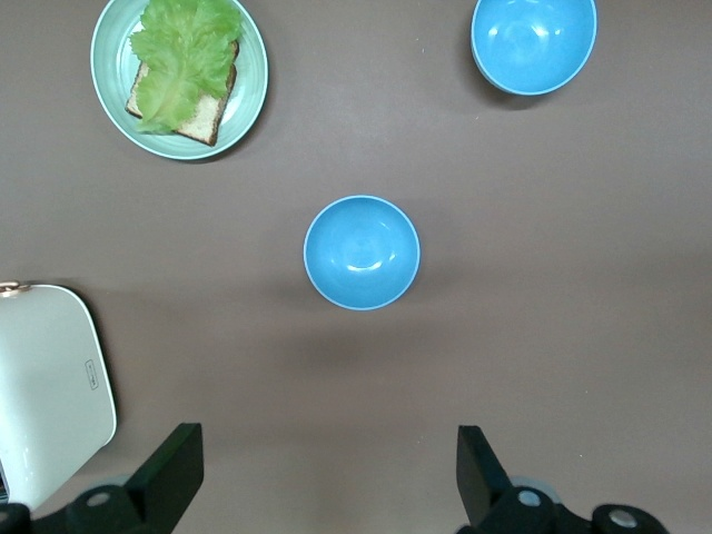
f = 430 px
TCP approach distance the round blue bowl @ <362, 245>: 378 mm.
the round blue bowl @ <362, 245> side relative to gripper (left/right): Right.
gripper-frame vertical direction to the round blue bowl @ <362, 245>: Up.
